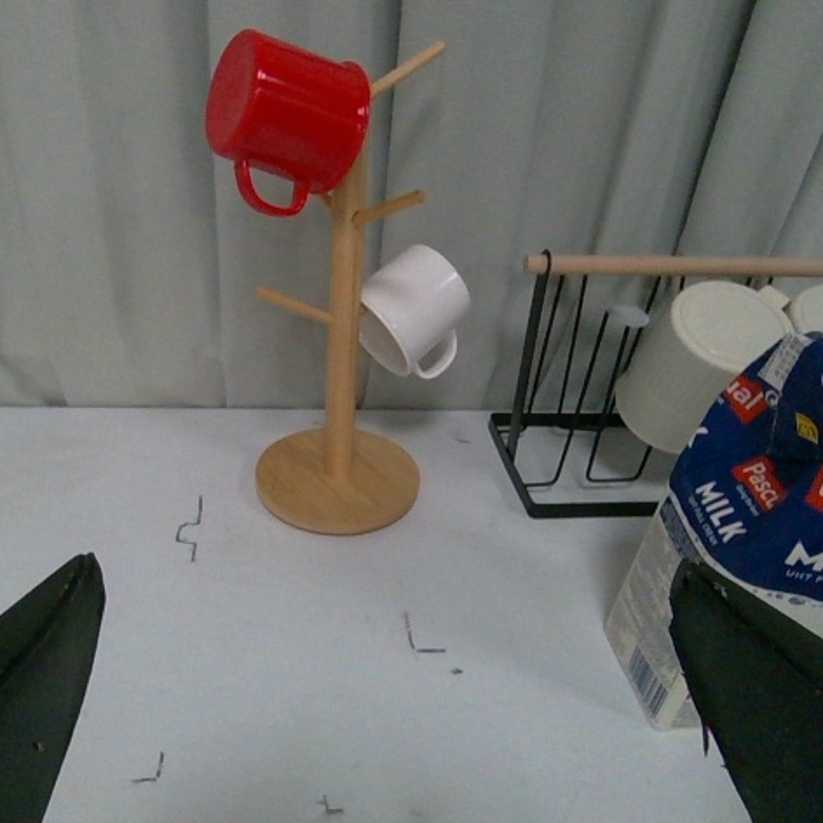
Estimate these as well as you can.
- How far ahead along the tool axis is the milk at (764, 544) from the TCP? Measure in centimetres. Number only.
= 14.5
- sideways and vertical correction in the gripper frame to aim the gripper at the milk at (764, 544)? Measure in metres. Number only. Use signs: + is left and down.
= (-0.181, 0.121)
